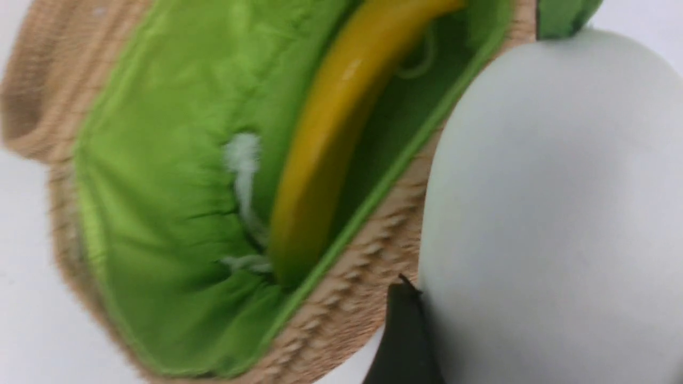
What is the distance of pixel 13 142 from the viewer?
28.8 centimetres

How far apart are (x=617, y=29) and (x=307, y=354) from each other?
0.235 metres

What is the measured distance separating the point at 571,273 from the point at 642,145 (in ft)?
0.082

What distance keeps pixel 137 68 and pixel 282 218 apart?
0.340 ft

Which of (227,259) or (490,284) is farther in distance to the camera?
(227,259)

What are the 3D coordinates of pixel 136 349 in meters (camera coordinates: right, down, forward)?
(-0.092, 0.067, 0.215)

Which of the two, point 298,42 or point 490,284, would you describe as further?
point 298,42

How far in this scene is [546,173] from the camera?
0.087 metres

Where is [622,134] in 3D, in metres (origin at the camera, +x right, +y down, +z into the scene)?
(0.048, -0.011, 0.084)

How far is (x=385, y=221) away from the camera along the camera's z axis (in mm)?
174

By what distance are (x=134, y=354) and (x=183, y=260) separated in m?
0.064

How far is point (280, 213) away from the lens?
259 mm

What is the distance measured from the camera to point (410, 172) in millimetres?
165

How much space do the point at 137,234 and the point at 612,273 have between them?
0.233 metres

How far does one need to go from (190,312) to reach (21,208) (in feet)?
0.922

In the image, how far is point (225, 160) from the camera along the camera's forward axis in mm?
296

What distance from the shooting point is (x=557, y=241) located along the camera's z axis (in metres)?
0.085

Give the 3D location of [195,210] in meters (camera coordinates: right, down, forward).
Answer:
(-0.088, 0.007, 0.283)

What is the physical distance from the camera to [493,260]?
0.091 m

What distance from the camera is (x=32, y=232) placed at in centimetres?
42.3

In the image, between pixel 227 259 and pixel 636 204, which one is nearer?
pixel 636 204
